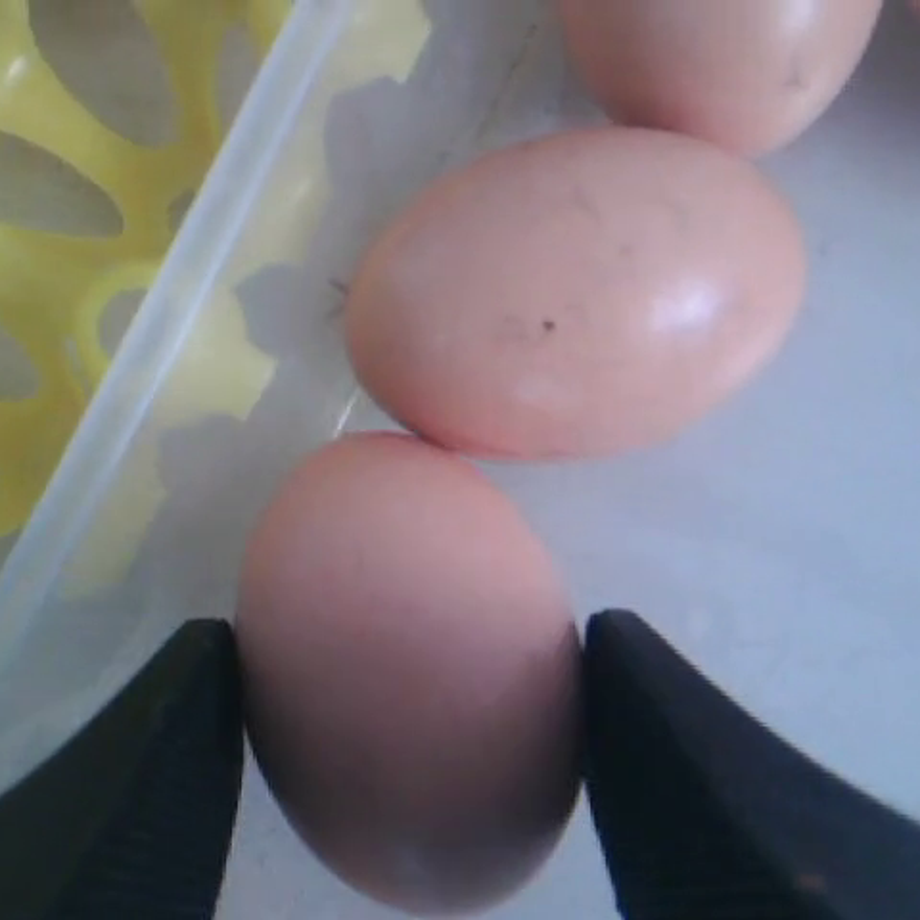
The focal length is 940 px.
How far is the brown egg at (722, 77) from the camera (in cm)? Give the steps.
Physical size ≈ 3.4 cm
Opposite edges: (581, 77), (848, 77)
Size in the image = 848 − 581 = 267 px
Depth = focal length × physical size ÷ size in the image = 940 × 3.4 ÷ 267 = 12.0 cm
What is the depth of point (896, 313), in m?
0.142
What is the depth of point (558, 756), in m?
0.098
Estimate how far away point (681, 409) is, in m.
0.113
